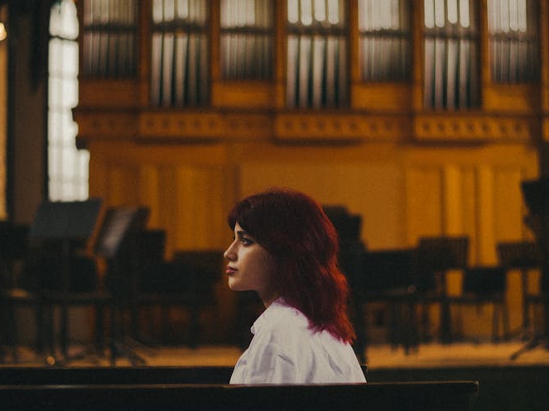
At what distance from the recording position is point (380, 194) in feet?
59.8

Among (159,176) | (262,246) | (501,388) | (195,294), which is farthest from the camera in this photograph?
(159,176)

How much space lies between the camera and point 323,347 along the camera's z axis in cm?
289

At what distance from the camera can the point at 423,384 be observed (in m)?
2.48

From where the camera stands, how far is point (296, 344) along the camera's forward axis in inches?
109

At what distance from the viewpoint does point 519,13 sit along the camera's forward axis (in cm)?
1896

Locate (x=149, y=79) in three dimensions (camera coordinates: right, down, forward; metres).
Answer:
(-1.31, -1.32, 17.99)

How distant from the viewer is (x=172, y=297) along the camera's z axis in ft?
49.0

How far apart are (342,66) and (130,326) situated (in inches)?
145

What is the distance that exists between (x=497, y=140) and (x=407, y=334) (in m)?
5.40

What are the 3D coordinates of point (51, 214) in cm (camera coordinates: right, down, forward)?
(-142, 6, 1094)

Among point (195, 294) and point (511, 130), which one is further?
point (511, 130)

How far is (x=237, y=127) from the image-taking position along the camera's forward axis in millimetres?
18115

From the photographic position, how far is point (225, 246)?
17808 mm

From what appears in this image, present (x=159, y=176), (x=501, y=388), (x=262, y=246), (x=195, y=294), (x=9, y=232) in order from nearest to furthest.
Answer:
1. (x=262, y=246)
2. (x=501, y=388)
3. (x=9, y=232)
4. (x=195, y=294)
5. (x=159, y=176)

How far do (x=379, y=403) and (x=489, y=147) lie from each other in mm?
16489

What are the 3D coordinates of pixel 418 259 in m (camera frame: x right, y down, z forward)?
(1.25, 0.47, 14.87)

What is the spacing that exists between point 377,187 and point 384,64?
4.61ft

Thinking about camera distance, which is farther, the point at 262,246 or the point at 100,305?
the point at 100,305

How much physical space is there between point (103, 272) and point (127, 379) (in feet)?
45.0

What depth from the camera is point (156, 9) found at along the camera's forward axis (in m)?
18.1

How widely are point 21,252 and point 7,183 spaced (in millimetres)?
4895

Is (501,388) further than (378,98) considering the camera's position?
No
